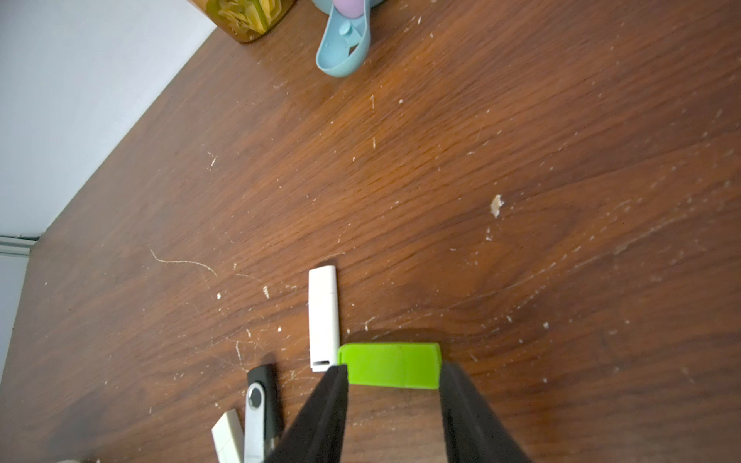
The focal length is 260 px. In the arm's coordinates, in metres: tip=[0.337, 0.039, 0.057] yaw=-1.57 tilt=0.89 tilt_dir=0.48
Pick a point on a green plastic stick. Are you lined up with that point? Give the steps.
Green plastic stick: pixel (382, 364)
Going straight down, the gripper lands at: (419, 367)
Error right in the picture ≈ -0.020 m
Error up in the picture ≈ 0.000 m
Picture right, in the arm's axes = (cos(yaw), sin(yaw)) = (cos(-1.57), sin(-1.57)) = (0.001, -1.000)
Picture up, in the arm's axes = (-sin(yaw), cos(yaw)) = (1.000, 0.001)
Move = error right × picture right + error up × picture up = -0.020 × (0.001, -1.000) + 0.000 × (1.000, 0.001) = (0.000, 0.020) m
New position = tip + move = (0.337, 0.039) + (0.000, 0.020) = (0.337, 0.059) m
Distance to move = √(0.000² + 0.020²) = 0.02000 m
Lined up (within 0.02 m)? 0.02000 ≥ 0.02, so no
